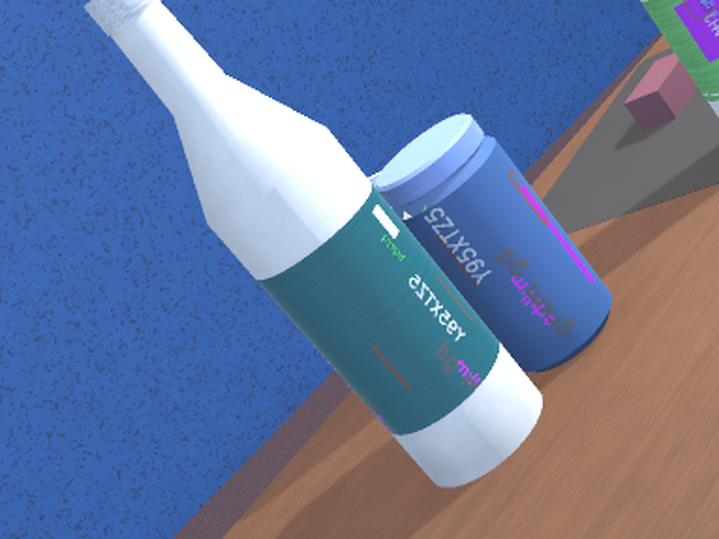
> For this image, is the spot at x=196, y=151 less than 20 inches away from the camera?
No.
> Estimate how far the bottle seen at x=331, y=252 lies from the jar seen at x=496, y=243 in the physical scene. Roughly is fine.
About 4 inches.
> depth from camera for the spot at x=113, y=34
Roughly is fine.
About 23 inches.
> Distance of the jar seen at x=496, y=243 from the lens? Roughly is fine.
About 26 inches.
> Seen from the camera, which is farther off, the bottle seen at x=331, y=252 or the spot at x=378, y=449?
The spot at x=378, y=449.
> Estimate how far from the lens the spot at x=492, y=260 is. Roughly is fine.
About 26 inches.
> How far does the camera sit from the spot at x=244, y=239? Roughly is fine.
About 24 inches.
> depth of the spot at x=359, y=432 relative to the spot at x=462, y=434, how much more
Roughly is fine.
About 7 inches.
